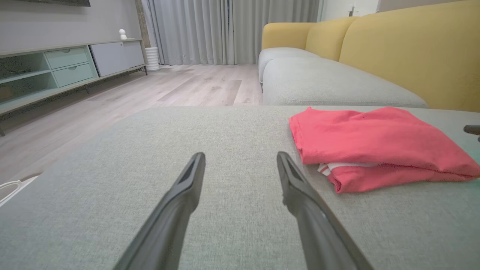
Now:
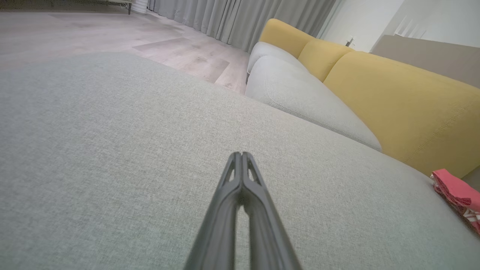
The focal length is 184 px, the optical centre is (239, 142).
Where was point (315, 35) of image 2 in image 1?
[314, 20]
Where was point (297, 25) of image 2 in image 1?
[294, 19]
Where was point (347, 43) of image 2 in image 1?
[350, 13]
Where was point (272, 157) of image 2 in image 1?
[291, 152]
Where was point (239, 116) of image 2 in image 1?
[252, 125]
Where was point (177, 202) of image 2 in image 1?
[210, 217]
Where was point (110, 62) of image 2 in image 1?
[137, 120]
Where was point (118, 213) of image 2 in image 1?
hidden
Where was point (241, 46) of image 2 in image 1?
[248, 61]
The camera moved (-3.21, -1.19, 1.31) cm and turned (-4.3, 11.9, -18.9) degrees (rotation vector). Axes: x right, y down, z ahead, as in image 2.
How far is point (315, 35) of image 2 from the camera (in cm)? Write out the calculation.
In image 1: (314, 20)
Lens distortion: small
Without the rotation = (314, 20) rotated by (4.3, -11.9, 18.9) degrees = (311, 35)
Shift in x = 311 − 315 = -4 px, too small to triangulate
Estimated depth ≈ 323.9 cm
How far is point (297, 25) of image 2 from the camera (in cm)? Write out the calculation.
In image 1: (294, 19)
Lens distortion: small
Without the rotation = (294, 19) rotated by (4.3, -11.9, 18.9) degrees = (295, 25)
Shift in x = 295 − 297 = -2 px, too small to triangulate
Estimated depth ≈ 317.9 cm
